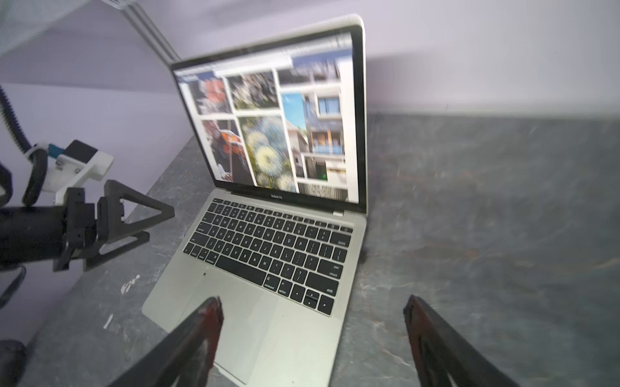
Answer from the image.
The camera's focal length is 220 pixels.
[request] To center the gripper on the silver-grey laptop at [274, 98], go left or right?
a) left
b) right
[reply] a
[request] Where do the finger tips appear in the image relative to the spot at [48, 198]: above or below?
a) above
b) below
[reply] b
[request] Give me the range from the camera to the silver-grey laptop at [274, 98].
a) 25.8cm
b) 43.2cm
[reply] a
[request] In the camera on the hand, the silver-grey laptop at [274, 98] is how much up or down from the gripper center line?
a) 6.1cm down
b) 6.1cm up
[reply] b
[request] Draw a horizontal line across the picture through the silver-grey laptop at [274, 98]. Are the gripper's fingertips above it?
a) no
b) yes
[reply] a
